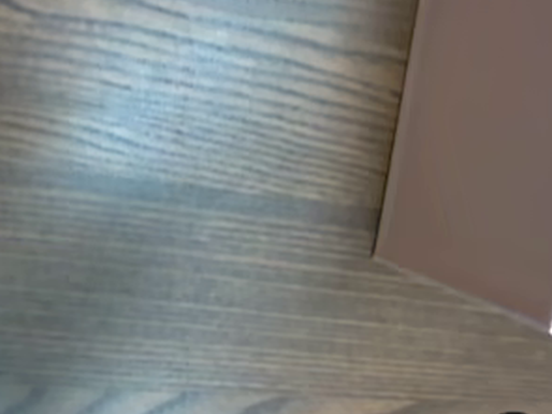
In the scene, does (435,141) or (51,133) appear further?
(435,141)

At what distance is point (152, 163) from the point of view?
24.4 cm

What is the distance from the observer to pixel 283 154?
265 mm

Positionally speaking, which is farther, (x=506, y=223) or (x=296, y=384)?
(x=296, y=384)

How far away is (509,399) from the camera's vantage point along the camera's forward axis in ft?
1.084

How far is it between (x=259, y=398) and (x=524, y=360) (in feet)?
0.475

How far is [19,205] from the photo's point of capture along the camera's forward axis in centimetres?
22.6

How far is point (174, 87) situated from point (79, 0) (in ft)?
0.161

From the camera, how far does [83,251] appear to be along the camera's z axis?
23.8 centimetres

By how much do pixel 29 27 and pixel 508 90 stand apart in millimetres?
174

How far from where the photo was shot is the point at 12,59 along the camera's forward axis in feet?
0.717

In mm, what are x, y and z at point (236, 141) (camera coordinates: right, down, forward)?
(-17, -27, 256)

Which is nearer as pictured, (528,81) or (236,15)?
(528,81)

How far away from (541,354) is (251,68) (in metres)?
0.214

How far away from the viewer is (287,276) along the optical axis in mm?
273

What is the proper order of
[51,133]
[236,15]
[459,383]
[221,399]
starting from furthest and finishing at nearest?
[459,383] > [221,399] > [236,15] > [51,133]

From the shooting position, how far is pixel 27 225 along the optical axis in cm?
22.8

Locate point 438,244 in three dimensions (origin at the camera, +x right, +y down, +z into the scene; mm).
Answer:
(62, 15, 246)

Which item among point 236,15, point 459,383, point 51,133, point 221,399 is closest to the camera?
point 51,133

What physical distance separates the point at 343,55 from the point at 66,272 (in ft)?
0.488

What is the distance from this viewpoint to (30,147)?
22.5 centimetres

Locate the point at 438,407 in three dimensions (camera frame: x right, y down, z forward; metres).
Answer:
(0.080, 0.100, 0.314)

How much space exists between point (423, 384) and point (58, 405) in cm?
17.5
